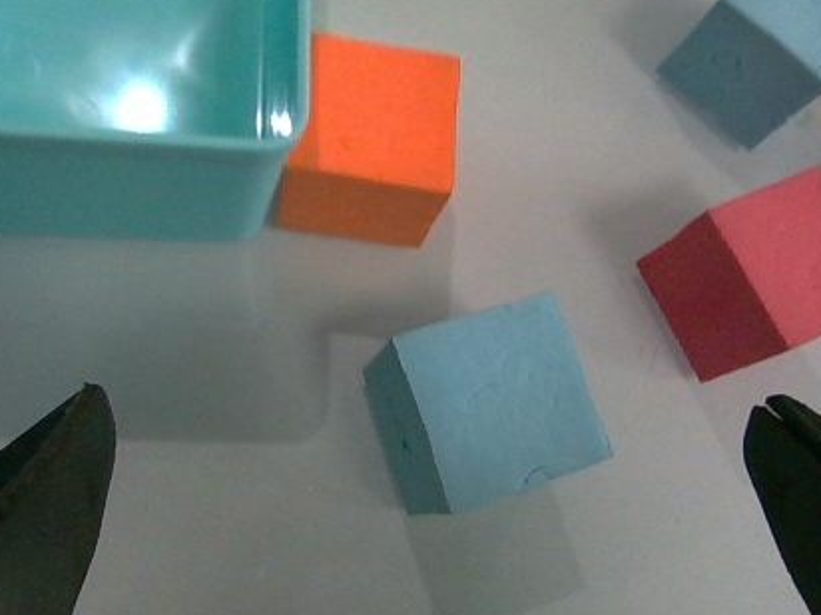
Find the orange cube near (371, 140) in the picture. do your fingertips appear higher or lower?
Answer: lower
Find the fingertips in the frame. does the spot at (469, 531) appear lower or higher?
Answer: lower
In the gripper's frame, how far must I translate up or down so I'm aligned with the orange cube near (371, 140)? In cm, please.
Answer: down 4.0 centimetres
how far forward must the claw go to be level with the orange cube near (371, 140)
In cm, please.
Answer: 19.2 centimetres
